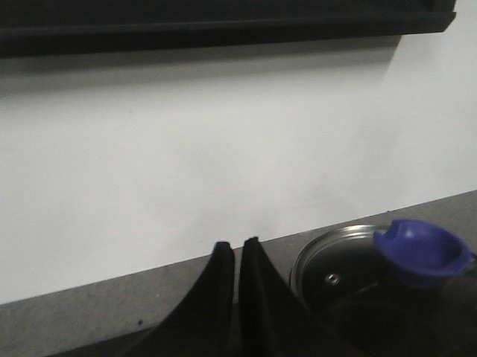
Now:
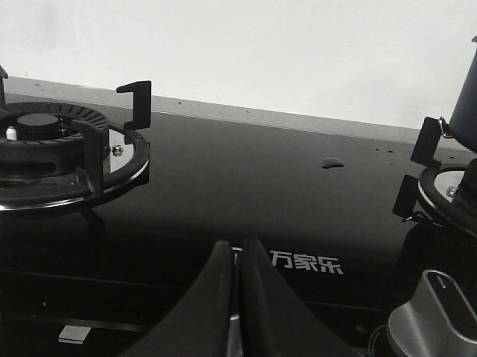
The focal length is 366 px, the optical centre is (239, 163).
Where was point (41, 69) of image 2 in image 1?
out of view
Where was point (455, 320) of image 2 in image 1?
out of view
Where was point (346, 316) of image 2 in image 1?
out of view
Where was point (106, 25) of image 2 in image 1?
out of view
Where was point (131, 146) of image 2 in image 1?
out of view
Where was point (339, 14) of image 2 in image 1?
[161, 172]
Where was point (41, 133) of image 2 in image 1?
out of view
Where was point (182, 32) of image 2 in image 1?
out of view
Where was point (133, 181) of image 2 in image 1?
out of view
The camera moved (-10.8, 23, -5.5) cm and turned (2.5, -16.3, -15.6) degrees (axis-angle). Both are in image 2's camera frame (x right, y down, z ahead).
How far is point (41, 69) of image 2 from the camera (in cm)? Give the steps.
Match in image 1: out of view, so can't triangulate
Depth ≈ 55.2 cm
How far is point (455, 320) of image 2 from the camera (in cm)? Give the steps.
Match in image 1: out of view, so can't triangulate
Depth ≈ 15.0 cm
